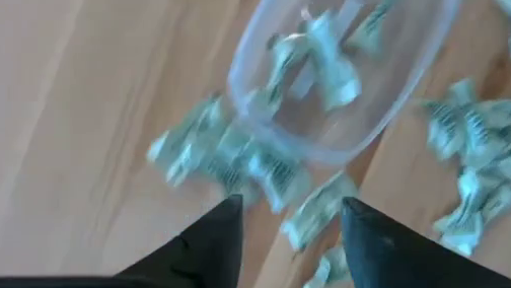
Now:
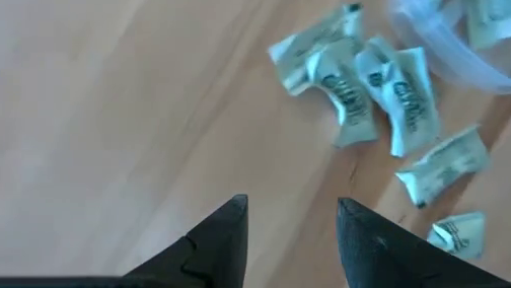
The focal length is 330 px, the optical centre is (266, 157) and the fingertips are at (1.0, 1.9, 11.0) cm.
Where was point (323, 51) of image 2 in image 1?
[193, 142]
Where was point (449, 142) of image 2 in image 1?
[321, 190]
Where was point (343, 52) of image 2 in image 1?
[211, 138]
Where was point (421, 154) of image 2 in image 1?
[299, 204]
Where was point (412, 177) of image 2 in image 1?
[292, 227]
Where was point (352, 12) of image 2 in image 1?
[214, 102]
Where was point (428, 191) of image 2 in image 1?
[306, 236]
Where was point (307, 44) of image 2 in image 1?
[180, 138]
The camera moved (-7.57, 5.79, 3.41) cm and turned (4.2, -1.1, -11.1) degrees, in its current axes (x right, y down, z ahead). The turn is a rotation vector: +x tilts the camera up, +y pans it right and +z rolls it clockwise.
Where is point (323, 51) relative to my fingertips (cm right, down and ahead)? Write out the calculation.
Same point in image 1: (193, 142)
Lens distortion: small
With the camera's turn undone = (193, 142) rotated by (-4.2, 1.1, 11.1) degrees = (202, 153)
Parallax in x = 202 - 323 = -121 px
Pixels from centre = 202 - 266 = -64 px
Depth = (focal length · move right - pixels from centre · move ahead) / parallax = (330 · (-7.57) - (-64) · 3.41) / (-121) = (-2498.1 - (-218.24)) / (-121) = -2279.86 / (-121) = 18.8 cm
Right of the camera = (x - centre x) · depth / focal length = (323 - 266) · 18.8 / 330 = 3.2 cm
Down from the camera = (y - centre y) · depth / focal length = (51 - 157) · 18.8 / 330 = -6.0 cm
Offset = (right, down, depth) - fingertips = (3.2, -6.0, 18.8) - (1.0, 1.9, 11.0) = (2.2, -7.9, 7.8) cm
Between the fingers? no
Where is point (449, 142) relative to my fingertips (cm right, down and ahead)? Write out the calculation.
Same point in image 1: (321, 190)
Lens distortion: small
With the camera's turn undone = (321, 190) rotated by (-4.2, 1.1, 11.1) degrees = (318, 225)
Parallax in x = 318 - 449 = -131 px
Pixels from centre = 318 - 266 = 52 px
Depth = (focal length · move right - pixels from centre · move ahead) / parallax = (330 · (-7.57) - 52 · 3.41) / (-131) = (-2498.1 - 177.32) / (-131) = -2675.42 / (-131) = 20.4 cm
Right of the camera = (x - centre x) · depth / focal length = (449 - 266) · 20.4 / 330 = 11.3 cm
Down from the camera = (y - centre y) · depth / focal length = (142 - 157) · 20.4 / 330 = -0.9 cm
Offset = (right, down, depth) - fingertips = (11.3, -0.9, 20.4) - (1.0, 1.9, 11.0) = (10.3, -2.8, 9.4) cm
Between the fingers? no
